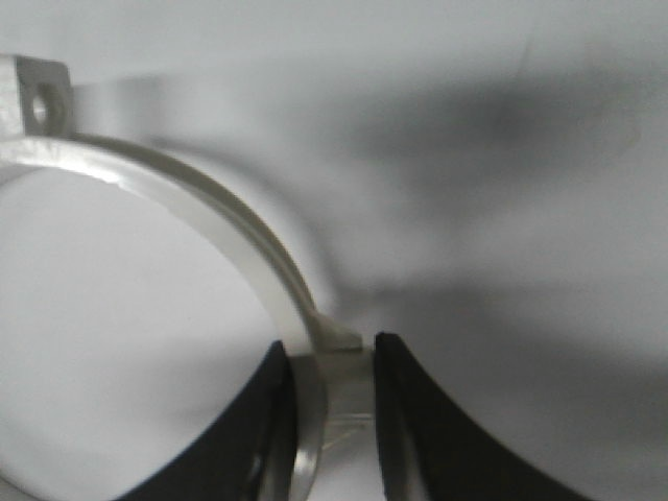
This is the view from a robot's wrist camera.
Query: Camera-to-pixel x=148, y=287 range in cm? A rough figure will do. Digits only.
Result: 15
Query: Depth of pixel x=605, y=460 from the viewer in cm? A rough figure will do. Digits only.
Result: 15
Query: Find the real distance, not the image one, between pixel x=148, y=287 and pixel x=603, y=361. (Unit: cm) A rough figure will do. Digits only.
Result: 13
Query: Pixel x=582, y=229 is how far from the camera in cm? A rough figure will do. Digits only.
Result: 14
